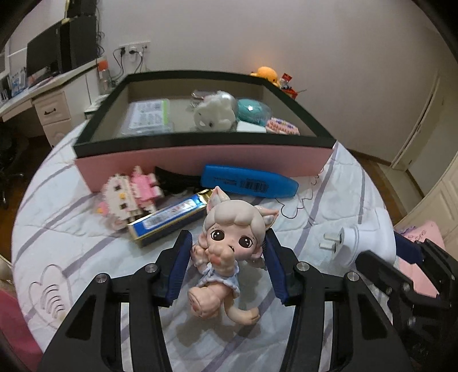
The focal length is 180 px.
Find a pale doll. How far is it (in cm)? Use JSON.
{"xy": [232, 243], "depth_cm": 9.5}
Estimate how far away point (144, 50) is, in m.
0.848
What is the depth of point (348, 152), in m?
0.284
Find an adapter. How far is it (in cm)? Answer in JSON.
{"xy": [369, 243], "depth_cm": 9.3}
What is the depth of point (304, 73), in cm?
108.6
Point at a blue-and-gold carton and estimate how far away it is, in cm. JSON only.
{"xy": [169, 217], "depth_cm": 12.8}
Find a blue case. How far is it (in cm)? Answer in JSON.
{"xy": [248, 181], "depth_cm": 15.7}
